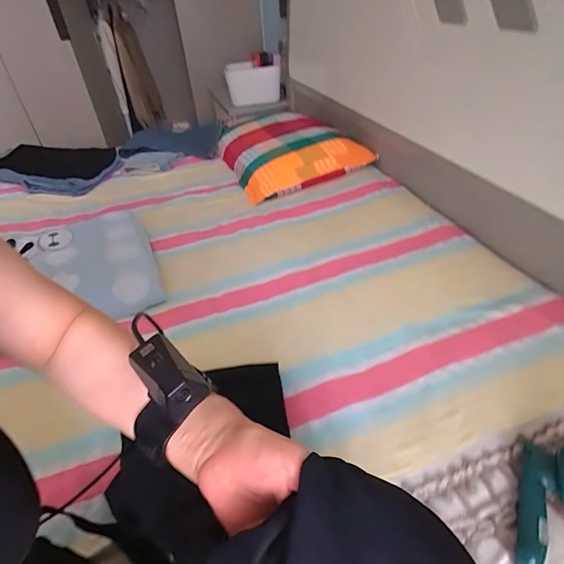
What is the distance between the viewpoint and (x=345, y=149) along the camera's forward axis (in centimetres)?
117.4

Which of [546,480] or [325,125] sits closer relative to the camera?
[546,480]

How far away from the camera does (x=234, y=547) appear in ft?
0.71

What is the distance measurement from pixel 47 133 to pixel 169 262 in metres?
1.38

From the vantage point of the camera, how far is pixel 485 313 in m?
0.68

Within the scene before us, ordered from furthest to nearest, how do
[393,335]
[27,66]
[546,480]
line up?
[27,66]
[393,335]
[546,480]

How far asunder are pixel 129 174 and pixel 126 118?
1035 millimetres

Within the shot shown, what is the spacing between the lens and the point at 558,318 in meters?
0.66

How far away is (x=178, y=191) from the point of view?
4.243 ft

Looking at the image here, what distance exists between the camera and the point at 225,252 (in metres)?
1.12

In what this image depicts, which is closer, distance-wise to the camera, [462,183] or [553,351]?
[553,351]

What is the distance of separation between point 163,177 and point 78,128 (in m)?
0.91

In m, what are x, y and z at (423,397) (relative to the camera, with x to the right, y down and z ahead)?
(0.214, 0.175, 0.579)

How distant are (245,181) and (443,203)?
0.60 metres

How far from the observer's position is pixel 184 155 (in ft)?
4.72

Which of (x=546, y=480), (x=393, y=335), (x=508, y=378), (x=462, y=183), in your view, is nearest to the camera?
(x=546, y=480)

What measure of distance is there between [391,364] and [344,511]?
1.404 feet

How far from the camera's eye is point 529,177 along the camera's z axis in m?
1.21

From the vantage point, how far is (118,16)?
2.02m

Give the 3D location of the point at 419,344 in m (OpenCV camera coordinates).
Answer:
(0.236, 0.107, 0.654)

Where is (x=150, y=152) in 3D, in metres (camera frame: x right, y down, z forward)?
(-0.485, -0.481, 1.410)

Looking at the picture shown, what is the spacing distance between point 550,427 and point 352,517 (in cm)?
45.5
